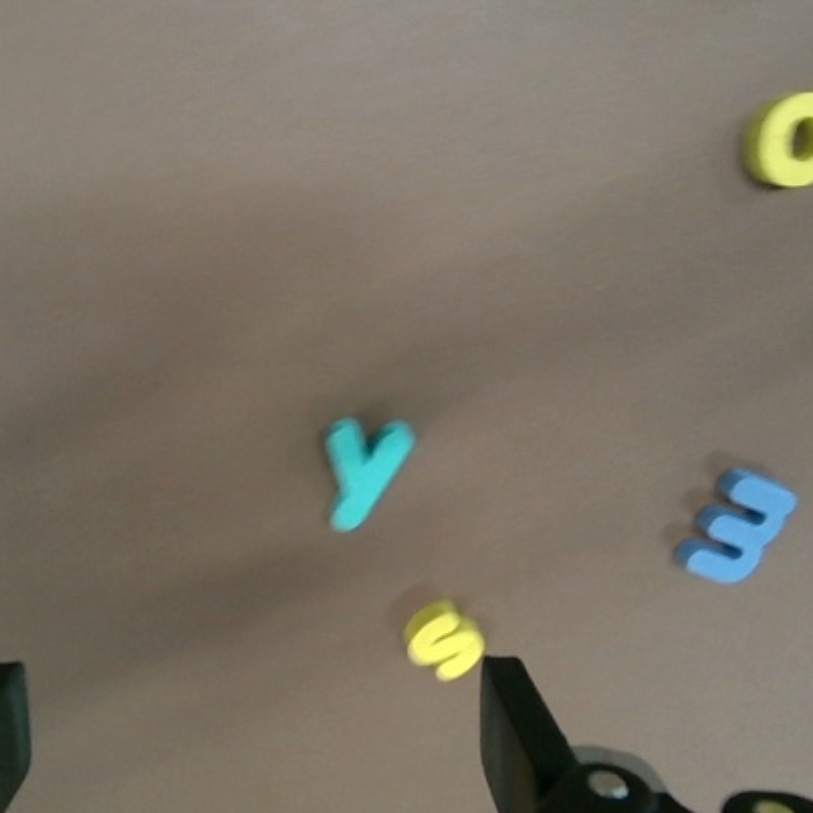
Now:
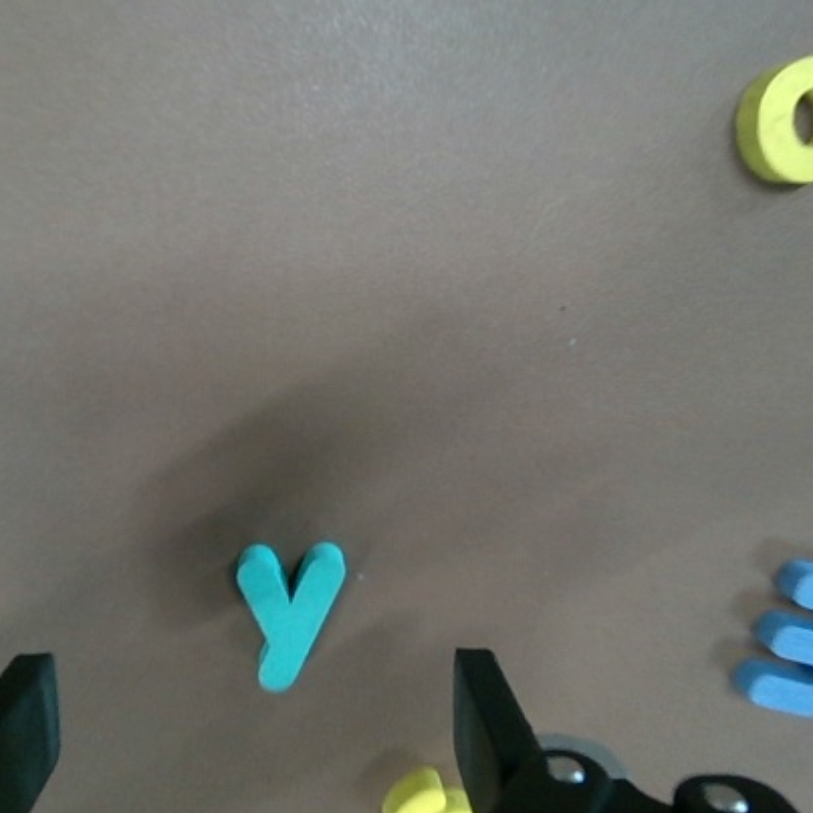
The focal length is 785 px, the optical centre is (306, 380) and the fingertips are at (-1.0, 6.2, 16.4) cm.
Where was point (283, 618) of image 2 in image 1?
[358, 476]
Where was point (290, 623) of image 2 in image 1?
[363, 479]
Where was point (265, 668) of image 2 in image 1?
[337, 513]
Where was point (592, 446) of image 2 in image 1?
[600, 369]
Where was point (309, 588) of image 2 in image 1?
[383, 454]
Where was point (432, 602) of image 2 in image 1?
[468, 474]
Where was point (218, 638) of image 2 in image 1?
[302, 487]
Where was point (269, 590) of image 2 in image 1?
[351, 453]
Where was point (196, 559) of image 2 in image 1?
[293, 424]
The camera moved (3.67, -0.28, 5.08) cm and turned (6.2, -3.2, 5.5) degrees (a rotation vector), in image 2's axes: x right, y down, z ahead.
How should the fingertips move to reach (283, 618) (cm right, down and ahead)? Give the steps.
In image 1: (358, 476)
Lens distortion: small
Without the rotation = (358, 476) rotated by (-6.2, 3.2, -5.5) degrees = (417, 557)
Parallax in x = 417 - 283 = 134 px
Pixels from centre = 417 - 306 = 111 px
Depth = (focal length · move right - pixels from centre · move ahead) / parallax = (785 · 3.67 - 111 · 5.08) / 134 = (2880.95 - 563.88) / 134 = 2317.07 / 134 = 17.3 cm
Right of the camera = (x - centre x) · depth / focal length = (283 - 306) · 17.3 / 785 = -0.5 cm
Down from the camera = (y - centre y) · depth / focal length = (618 - 380) · 17.3 / 785 = 5.2 cm
Offset = (right, down, depth) - fingertips = (-0.5, 5.2, 17.3) - (-1.0, 6.2, 16.4) = (0.5, -1.0, 0.9) cm
Between the fingers? maybe
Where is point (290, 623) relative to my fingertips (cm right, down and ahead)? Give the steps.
In image 1: (363, 479)
Lens distortion: small
Without the rotation = (363, 479) rotated by (-6.2, 3.2, -5.5) degrees = (422, 559)
Parallax in x = 422 - 290 = 132 px
Pixels from centre = 422 - 306 = 116 px
Depth = (focal length · move right - pixels from centre · move ahead) / parallax = (785 · 3.67 - 116 · 5.08) / 132 = (2880.95 - 589.28) / 132 = 2291.67 / 132 = 17.4 cm
Right of the camera = (x - centre x) · depth / focal length = (290 - 306) · 17.4 / 785 = -0.4 cm
Down from the camera = (y - centre y) · depth / focal length = (623 - 380) · 17.4 / 785 = 5.4 cm
Offset = (right, down, depth) - fingertips = (-0.4, 5.4, 17.4) - (-1.0, 6.2, 16.4) = (0.6, -0.8, 1.0) cm
Between the fingers? maybe
